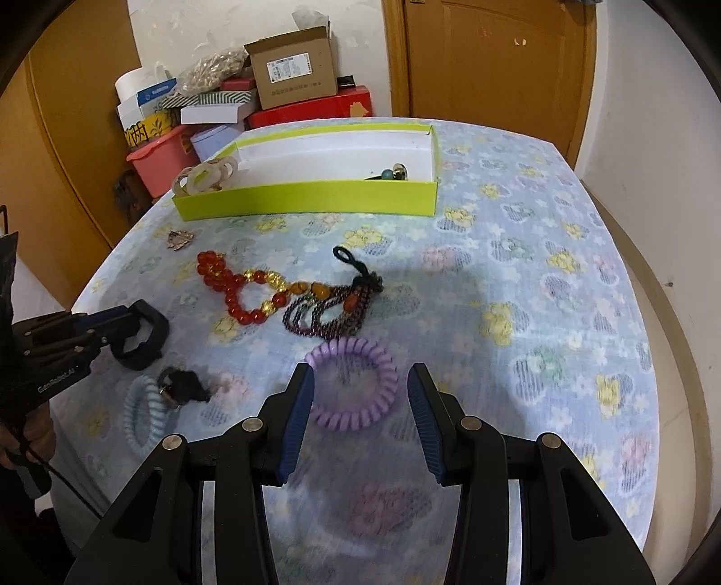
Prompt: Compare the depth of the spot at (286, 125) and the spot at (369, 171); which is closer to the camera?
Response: spot at (369, 171)

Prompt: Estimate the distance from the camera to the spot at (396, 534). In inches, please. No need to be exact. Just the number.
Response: 4

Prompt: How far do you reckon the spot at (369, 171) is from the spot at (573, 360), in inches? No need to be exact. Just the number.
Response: 10

